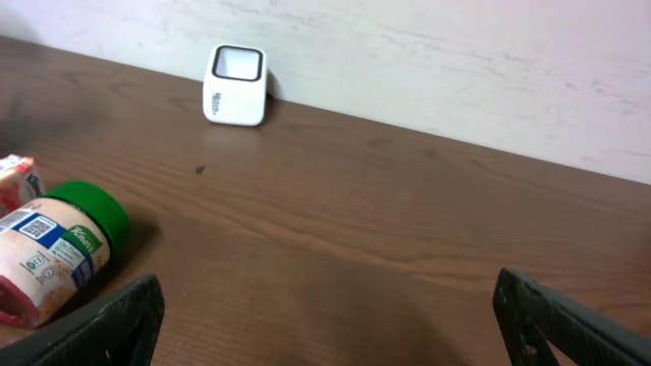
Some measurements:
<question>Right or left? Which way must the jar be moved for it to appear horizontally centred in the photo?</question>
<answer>Right.</answer>
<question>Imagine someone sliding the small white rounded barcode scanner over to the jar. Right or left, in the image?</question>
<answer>Left.</answer>
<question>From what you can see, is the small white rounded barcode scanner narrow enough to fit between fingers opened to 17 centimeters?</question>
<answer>Yes.</answer>
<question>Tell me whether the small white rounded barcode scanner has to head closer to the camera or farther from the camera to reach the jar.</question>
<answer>Closer.</answer>
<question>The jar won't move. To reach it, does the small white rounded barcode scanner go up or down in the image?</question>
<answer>Down.</answer>
